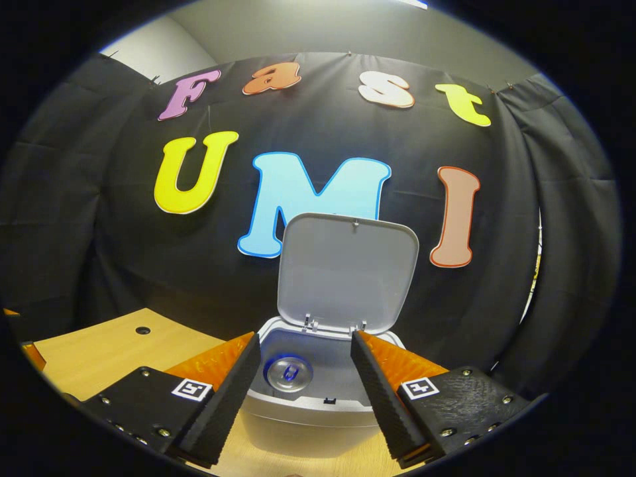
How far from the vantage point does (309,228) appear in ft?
0.866

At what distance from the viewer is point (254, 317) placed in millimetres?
525

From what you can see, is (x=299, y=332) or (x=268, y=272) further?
(x=268, y=272)

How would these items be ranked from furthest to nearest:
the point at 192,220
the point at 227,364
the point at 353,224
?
1. the point at 192,220
2. the point at 353,224
3. the point at 227,364

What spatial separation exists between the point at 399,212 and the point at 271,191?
0.312m

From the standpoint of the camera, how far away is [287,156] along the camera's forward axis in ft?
1.618

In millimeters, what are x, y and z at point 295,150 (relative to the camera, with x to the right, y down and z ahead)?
(-56, -260, 503)

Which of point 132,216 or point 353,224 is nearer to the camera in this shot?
point 353,224

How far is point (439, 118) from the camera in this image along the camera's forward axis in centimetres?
47.2

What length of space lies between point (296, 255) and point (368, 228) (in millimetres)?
100

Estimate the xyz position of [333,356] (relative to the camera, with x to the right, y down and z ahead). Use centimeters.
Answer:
(2.7, 20.2, 27.3)

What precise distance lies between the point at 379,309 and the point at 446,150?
20.44 inches

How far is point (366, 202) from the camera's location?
1.529 feet

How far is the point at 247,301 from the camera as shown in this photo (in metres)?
0.522

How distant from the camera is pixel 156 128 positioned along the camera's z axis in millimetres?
551

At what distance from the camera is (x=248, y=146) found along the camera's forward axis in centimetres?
52.0

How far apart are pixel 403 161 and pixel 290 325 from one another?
488 mm
